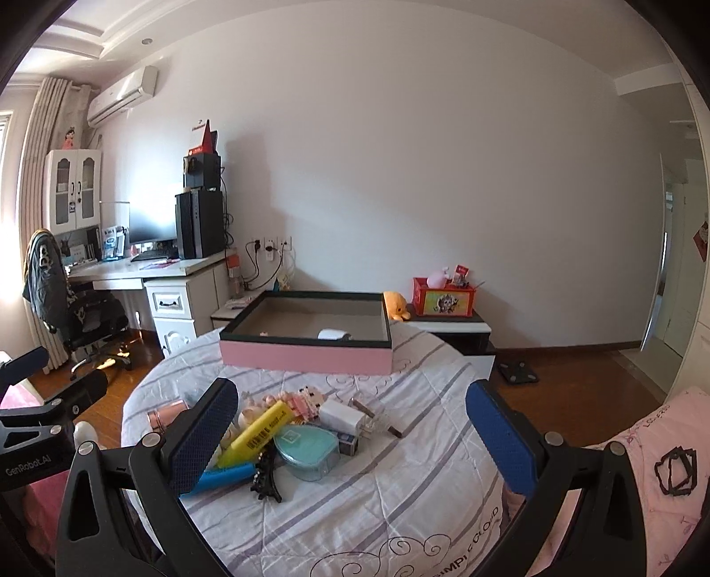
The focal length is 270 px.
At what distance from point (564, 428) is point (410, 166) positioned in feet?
5.618

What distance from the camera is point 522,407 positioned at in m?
1.236

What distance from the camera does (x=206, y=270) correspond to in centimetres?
127.5

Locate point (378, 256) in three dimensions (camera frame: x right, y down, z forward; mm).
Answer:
(164, -275, 1572)

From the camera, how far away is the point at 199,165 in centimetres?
117.1

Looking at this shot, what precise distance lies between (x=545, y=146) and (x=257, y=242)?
80.23 inches

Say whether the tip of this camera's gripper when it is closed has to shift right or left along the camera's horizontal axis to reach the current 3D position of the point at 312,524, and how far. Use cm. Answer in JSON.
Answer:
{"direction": "left", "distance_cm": 3.4}

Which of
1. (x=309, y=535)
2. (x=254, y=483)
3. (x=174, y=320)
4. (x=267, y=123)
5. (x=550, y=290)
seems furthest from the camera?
(x=550, y=290)

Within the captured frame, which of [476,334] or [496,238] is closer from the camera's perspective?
[476,334]

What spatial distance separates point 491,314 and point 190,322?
178.1 centimetres

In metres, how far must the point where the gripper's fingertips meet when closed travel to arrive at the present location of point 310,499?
0.168

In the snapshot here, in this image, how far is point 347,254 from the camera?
1.575 metres

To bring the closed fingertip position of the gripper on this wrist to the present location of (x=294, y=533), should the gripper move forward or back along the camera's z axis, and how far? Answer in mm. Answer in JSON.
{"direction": "forward", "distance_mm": 38}

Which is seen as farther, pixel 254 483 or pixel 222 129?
pixel 222 129

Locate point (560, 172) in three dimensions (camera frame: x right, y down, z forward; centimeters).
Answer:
(146.1, -91.3, 130.8)

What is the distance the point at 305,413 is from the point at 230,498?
5.39 inches

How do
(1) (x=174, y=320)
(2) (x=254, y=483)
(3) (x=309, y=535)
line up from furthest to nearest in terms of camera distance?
1. (1) (x=174, y=320)
2. (2) (x=254, y=483)
3. (3) (x=309, y=535)

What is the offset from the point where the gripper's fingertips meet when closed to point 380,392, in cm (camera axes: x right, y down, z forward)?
(4.1, 8.8, 24.2)

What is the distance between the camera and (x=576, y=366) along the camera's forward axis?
1.543m

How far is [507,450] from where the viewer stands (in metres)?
0.070

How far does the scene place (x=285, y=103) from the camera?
4.269ft

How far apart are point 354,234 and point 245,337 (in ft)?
4.035

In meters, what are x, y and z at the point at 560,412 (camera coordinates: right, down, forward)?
(1.212, 0.622, 1.139)

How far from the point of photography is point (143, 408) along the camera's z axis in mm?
288

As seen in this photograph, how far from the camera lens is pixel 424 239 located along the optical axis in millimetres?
1528

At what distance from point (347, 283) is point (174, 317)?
39.29 inches
